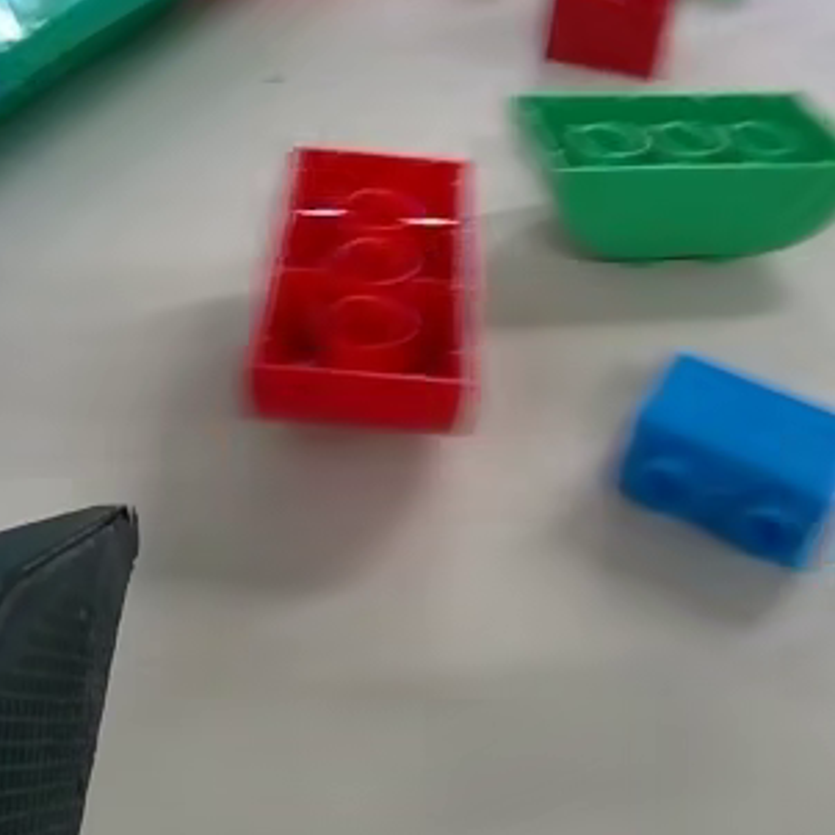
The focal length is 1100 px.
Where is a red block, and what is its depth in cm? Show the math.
Position in the image: (360, 333)
Edges: (270, 282), (472, 299)
Size in pixels = √((472 − 270)² + (299 − 282)²) = 203 px
True size ≈ 3.0 cm
Depth = focal length × true size / size in pixels = 1100 × 3.0 / 203 = 16.3 cm
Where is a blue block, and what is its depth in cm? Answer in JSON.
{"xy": [736, 457], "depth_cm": 15.2}
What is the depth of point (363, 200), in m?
0.183
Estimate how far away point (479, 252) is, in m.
0.213
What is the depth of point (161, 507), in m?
0.159
